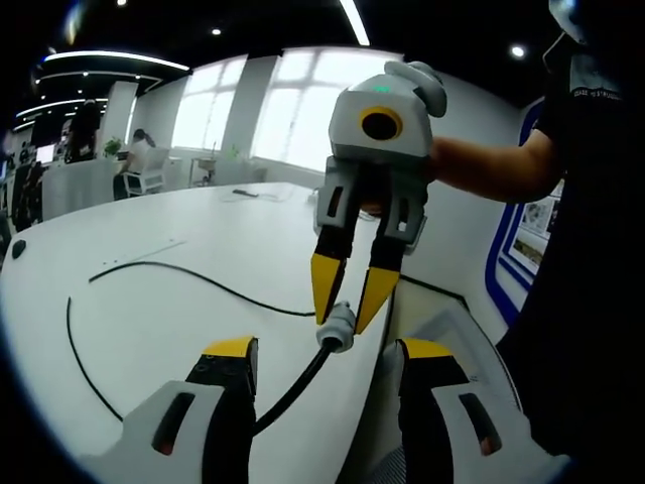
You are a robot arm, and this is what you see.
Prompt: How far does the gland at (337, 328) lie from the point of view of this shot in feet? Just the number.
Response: 0.4

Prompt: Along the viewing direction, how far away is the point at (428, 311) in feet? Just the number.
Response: 6.5

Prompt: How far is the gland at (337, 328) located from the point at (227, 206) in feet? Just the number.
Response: 3.2

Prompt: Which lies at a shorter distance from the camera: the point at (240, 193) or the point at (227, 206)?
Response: point at (227, 206)

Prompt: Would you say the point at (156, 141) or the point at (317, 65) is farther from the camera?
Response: point at (156, 141)

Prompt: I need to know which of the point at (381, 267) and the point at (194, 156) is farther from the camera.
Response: point at (194, 156)

